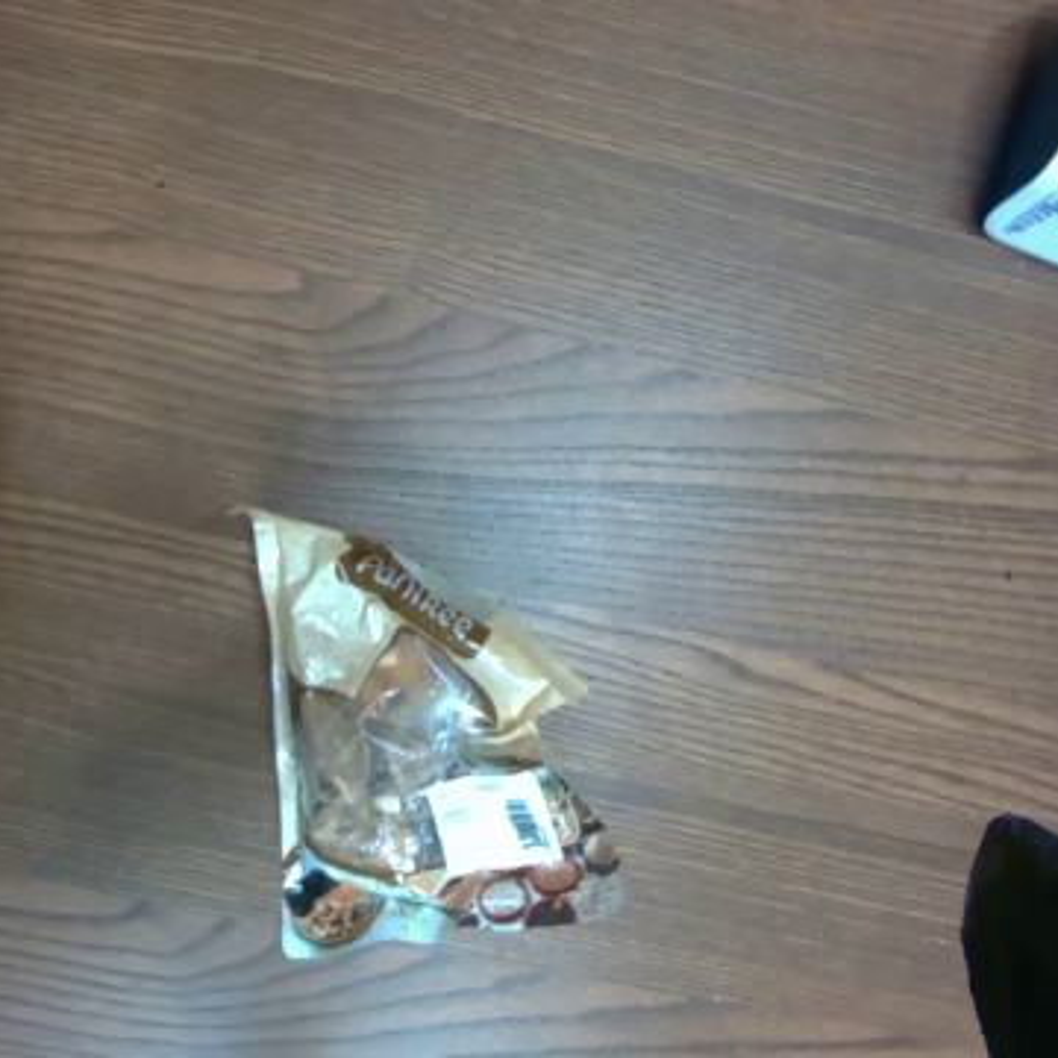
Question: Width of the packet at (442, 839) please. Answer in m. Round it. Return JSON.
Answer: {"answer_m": 0.12}

